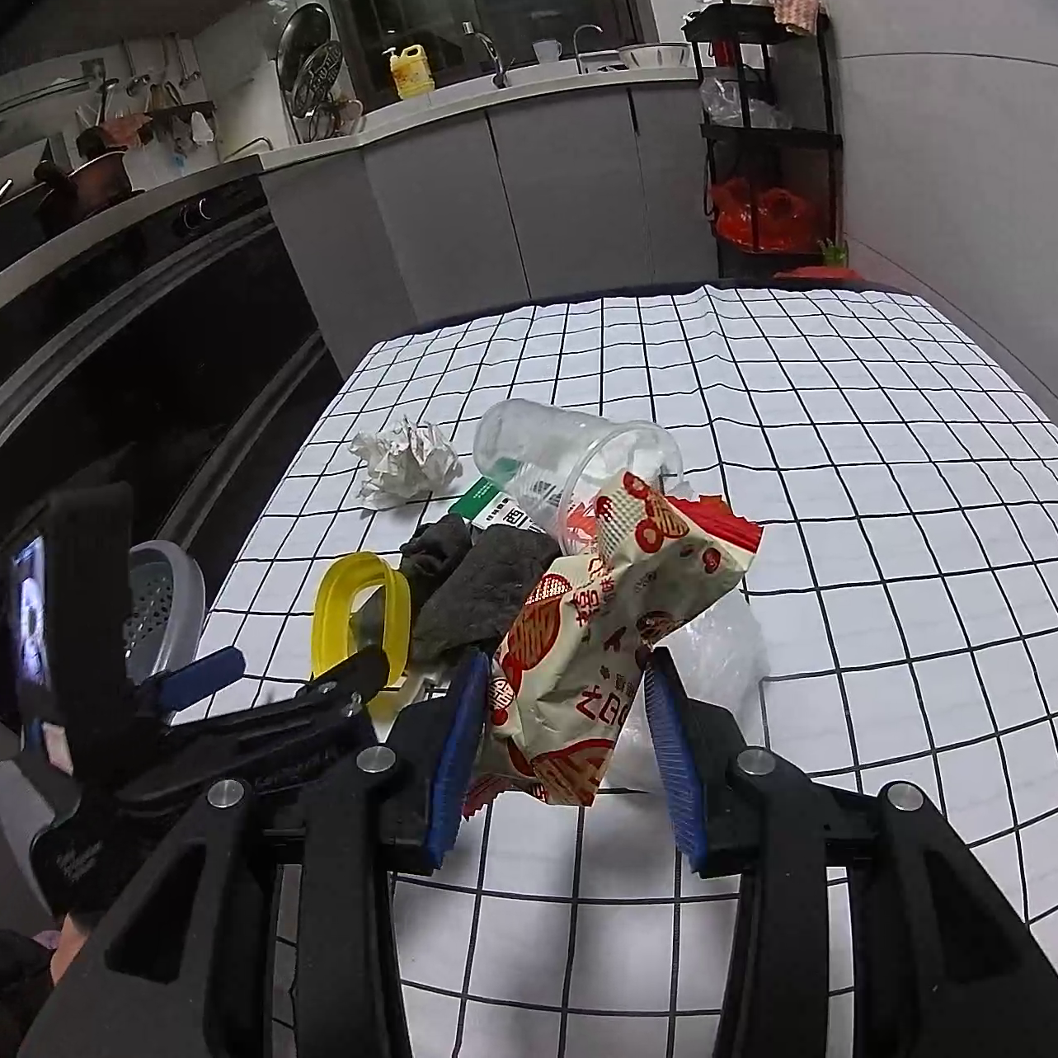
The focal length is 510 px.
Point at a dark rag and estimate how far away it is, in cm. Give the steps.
Position in the image: (477, 605)
Opposite edges: (438, 659), (525, 530)
Span in pixels = √((525 − 438)² + (659 − 530)²) = 156 px
Physical span ≈ 7.5 cm
Depth = focal length × physical span ÷ span in pixels = 510 × 7.5 ÷ 156 = 24.5 cm
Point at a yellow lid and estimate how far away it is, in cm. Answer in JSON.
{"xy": [353, 571], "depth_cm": 25.6}
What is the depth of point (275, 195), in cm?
67.8
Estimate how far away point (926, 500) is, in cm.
25.5
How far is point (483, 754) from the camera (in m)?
0.107
